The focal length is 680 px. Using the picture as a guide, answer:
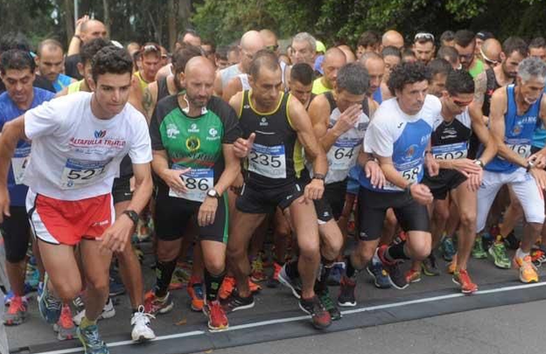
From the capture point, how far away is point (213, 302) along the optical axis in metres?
4.88

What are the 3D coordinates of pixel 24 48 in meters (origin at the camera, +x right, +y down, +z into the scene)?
(-2.03, -1.05, 5.63)

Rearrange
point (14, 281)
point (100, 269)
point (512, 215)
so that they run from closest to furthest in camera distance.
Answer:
point (100, 269), point (14, 281), point (512, 215)

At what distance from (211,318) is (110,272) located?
1.35m

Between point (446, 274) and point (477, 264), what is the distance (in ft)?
1.46

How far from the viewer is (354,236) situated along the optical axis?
6.88 meters

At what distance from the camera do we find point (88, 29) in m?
6.91

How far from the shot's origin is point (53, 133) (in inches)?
157

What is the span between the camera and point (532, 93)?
5.49m

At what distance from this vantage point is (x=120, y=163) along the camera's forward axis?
187 inches

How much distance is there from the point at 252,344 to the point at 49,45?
307cm

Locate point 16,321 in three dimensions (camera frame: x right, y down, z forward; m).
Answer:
(-1.84, 1.03, 5.03)

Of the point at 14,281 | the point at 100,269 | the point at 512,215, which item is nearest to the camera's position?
the point at 100,269

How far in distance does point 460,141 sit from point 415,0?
5.85 m

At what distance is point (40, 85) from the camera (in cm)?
533

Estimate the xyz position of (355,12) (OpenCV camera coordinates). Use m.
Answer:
(1.53, -3.05, 12.51)

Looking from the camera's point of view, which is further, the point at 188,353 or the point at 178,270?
the point at 178,270

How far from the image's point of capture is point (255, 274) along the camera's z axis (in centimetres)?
596

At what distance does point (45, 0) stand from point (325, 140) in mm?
39956

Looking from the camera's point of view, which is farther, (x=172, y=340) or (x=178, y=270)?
(x=178, y=270)

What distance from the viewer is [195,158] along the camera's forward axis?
469cm

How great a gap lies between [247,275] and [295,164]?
98cm
